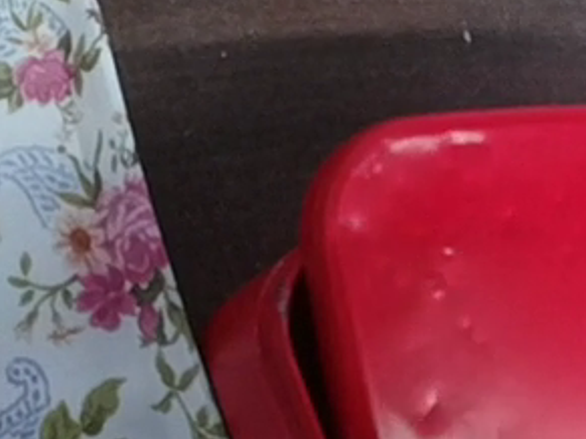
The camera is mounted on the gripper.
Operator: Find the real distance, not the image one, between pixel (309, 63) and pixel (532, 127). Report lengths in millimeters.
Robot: ~105 millimeters
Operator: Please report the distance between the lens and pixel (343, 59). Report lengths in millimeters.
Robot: ~226 millimeters
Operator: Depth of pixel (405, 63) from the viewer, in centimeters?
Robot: ~23.7 centimeters
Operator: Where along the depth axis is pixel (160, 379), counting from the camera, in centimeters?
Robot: ~16.3 centimeters
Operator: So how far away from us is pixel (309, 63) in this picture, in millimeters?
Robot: ~220 millimeters
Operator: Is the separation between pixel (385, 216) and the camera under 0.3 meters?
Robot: yes
